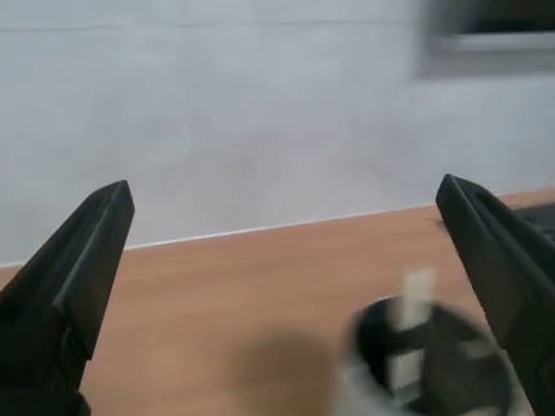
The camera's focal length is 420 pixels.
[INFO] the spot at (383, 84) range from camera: 85.5 cm
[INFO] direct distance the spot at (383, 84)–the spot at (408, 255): 35.5 cm
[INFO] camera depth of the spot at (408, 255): 87.9 cm
